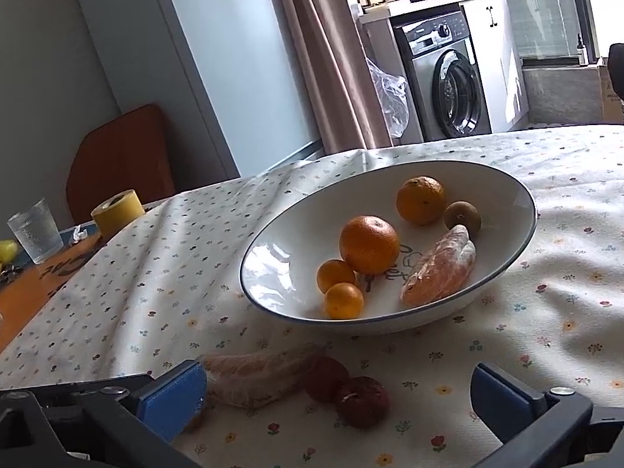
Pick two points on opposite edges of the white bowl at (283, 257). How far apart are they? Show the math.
True span ≈ 19.2 cm
Edges: (243, 290), (535, 209)
Span in the image = √((535 - 243)² + (290 - 209)²) = 303 px
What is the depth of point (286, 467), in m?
0.198
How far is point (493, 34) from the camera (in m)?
2.076
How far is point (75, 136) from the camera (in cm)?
122.5
